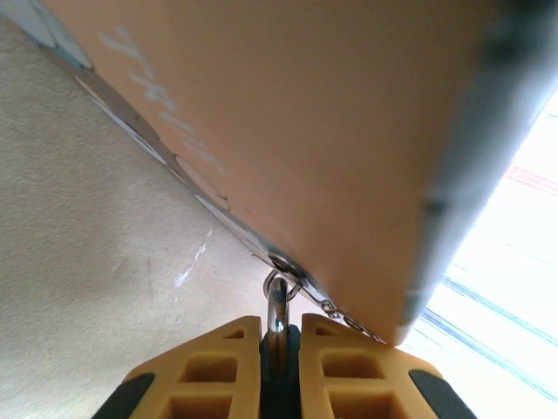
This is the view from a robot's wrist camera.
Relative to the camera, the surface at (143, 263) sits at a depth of 10.7 centimeters.
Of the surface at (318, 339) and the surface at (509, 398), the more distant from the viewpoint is the surface at (509, 398).
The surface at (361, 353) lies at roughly 6.9 centimeters from the camera.
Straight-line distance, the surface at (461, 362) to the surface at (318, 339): 63.8 centimeters.
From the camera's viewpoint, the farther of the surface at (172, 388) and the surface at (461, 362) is the surface at (461, 362).
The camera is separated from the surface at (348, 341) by 7.4 centimeters.
